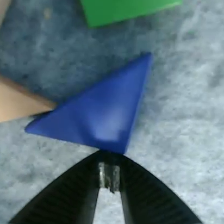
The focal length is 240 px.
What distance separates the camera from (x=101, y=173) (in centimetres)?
11.1

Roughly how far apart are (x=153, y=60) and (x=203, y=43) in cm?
2.1

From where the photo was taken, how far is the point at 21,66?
4.30 inches

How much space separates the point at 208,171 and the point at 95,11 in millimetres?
93

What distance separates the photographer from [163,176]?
127 millimetres

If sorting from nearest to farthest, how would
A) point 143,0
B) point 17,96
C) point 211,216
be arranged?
point 143,0 → point 17,96 → point 211,216

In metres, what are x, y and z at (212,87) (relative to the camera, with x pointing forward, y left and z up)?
(0.105, -0.044, 0.011)

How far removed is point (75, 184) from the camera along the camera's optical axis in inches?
3.84

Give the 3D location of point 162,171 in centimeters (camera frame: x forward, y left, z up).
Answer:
(12.6, -2.6, -3.1)

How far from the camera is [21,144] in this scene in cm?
12.6

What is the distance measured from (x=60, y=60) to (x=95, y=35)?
1.9 cm

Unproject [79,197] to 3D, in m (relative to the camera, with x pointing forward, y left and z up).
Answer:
(0.092, 0.012, -0.032)

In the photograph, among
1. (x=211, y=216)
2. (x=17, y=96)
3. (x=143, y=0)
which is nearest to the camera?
(x=143, y=0)

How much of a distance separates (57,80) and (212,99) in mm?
70

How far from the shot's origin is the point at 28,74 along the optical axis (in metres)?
0.111

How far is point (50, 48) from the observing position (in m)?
0.105

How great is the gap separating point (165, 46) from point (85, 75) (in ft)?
0.119

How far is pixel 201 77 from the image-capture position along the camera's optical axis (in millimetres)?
104

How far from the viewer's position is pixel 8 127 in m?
0.122

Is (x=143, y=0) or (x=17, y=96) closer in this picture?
(x=143, y=0)

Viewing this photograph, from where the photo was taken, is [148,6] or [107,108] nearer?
[148,6]

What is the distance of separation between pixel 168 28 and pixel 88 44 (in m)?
0.033
